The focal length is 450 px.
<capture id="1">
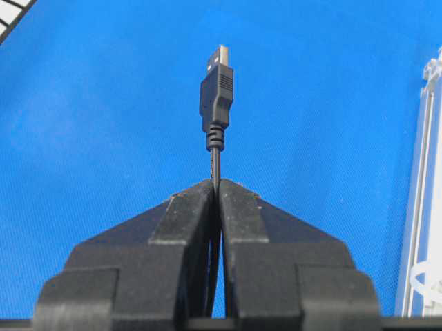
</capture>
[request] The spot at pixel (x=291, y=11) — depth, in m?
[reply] 0.325 m.
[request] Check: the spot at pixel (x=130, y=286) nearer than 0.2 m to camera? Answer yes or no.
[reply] Yes.
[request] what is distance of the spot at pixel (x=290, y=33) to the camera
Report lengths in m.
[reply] 0.314 m.
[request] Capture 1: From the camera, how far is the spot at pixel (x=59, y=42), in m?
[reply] 0.289 m.
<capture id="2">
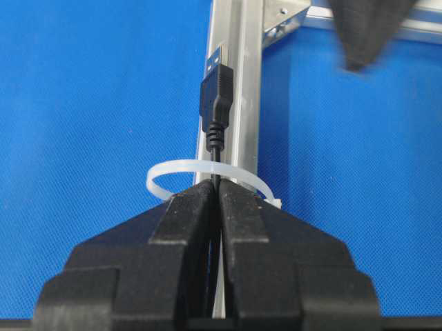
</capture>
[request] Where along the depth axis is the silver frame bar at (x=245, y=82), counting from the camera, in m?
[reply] 0.237 m.
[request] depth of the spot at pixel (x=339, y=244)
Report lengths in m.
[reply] 0.095 m.
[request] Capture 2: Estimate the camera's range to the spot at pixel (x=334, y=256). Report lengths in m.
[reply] 0.089 m.
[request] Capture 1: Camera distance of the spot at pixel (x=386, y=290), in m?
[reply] 0.235 m.
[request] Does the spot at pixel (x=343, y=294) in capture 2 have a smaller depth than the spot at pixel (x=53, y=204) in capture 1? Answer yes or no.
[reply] Yes.
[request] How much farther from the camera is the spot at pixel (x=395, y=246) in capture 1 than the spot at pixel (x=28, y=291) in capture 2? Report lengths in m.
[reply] 0.037 m.
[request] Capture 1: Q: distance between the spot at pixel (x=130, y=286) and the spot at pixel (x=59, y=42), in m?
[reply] 0.249 m.
